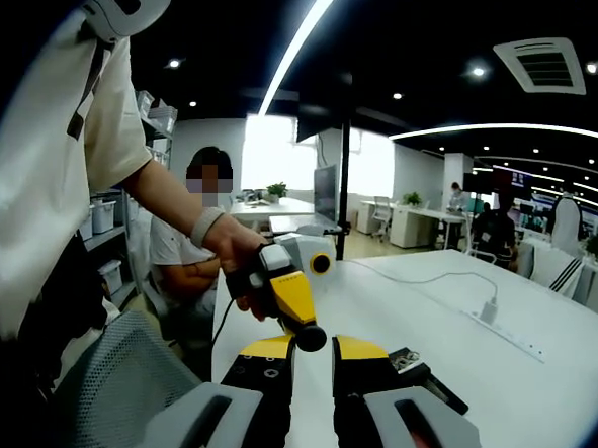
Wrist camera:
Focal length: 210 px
Prompt: Say the depth of the spot at pixel <262, 180>. (Unit: m) A rough figure will do. Answer in a sentence.
Response: From the viewpoint of this photo, the spot at pixel <262, 180> is 4.3 metres away.

Prompt: Is the spot at pixel <270, 56> or the spot at pixel <197, 125> the nearer one? Answer in a sentence.
Response: The spot at pixel <270, 56> and the spot at pixel <197, 125> differ in depth, and the closer of them is the spot at pixel <270, 56>.

Prompt: Need depth of the spot at pixel <242, 202> from the camera. (Unit: m) A rough figure will do. Answer in a sentence.
Response: Measured from the camera, the spot at pixel <242, 202> is 3.1 metres away.

Prompt: i need the depth for the spot at pixel <274, 148>
(Unit: m) A rough figure will do. Answer in a sentence.
Response: The spot at pixel <274, 148> lies at roughly 4.2 metres from the camera.

